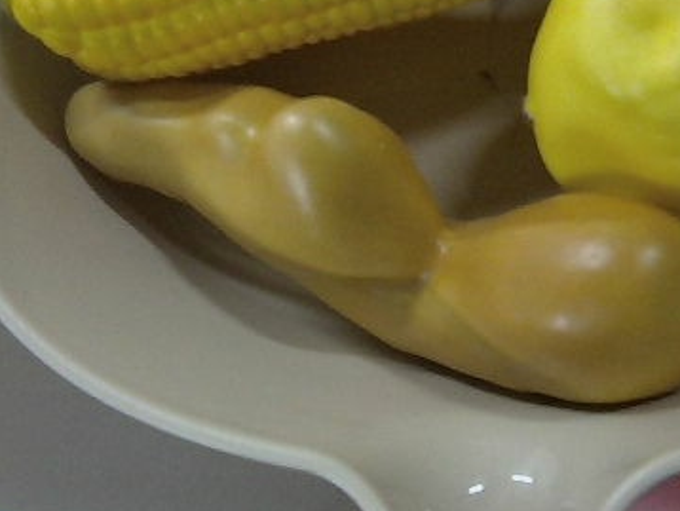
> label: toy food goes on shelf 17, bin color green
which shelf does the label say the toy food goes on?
the label says it goes on shelf 17.
> What's the range from the camera to point (378, 130) (inches)? Format: JSON
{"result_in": 5.7}
> Checking: how far is the spot at (156, 369) from point (204, 344) (inches)? Format: JSON
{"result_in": 0.5}
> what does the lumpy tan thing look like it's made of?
it looks like smooth, shiny plastic.
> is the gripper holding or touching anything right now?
no gripper fingers are visible in the photo, so i can't see it holding or touching anything.
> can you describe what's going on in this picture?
it's a close-up of a beige dish with a curvy rim, sitting on a grey surface. inside are a lumpy tan piece, part of a yellow corn cob and part of a rounded bright yellow item.
> Checking: how far is the spot at (156, 369) from my camera right now (inches)? Format: JSON
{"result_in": 5.6}
> camera to the tan ginger root at (424, 257) distance pls
(Unit: inches) Format: JSON
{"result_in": 5.7}
